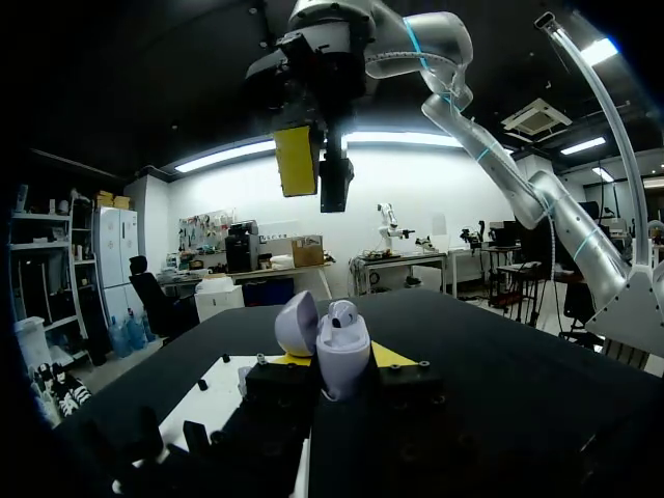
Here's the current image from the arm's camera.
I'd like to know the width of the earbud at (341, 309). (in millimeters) 14 millimeters
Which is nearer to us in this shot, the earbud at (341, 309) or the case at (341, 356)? The case
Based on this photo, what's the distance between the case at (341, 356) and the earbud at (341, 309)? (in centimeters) 2.7 centimeters
